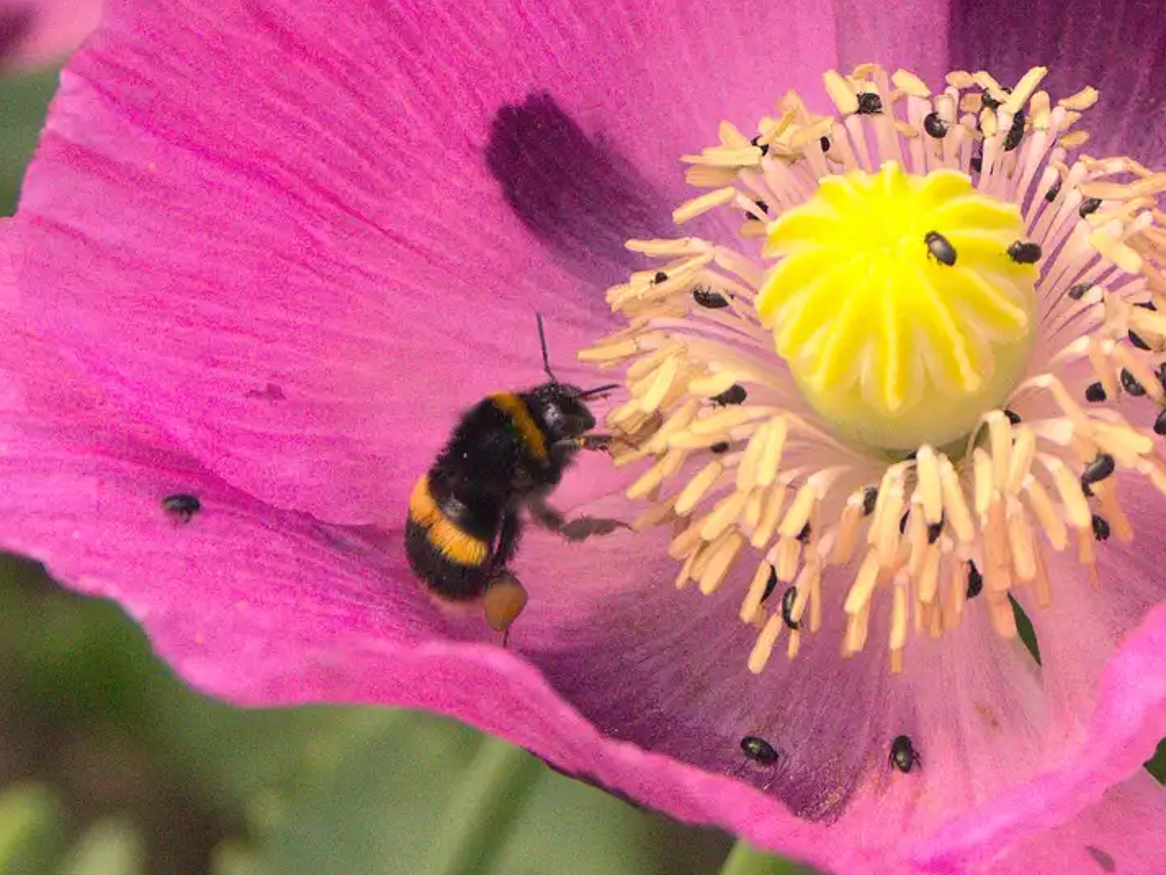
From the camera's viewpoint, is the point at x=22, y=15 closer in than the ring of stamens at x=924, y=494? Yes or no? No
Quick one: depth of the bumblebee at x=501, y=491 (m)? 0.254
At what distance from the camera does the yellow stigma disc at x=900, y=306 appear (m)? 0.266
